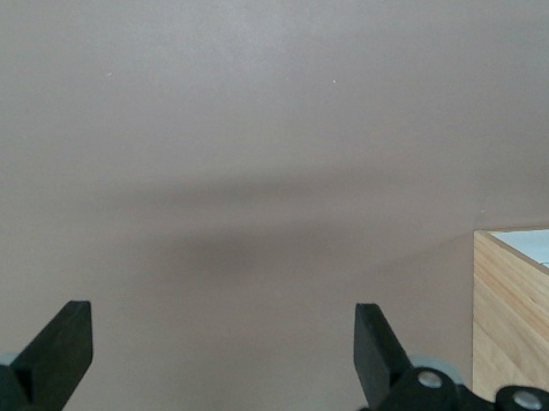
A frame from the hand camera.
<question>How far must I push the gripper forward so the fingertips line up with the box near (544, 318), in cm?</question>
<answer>~26.8 cm</answer>
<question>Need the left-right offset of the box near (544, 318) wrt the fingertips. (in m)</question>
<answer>right: 0.302 m</answer>
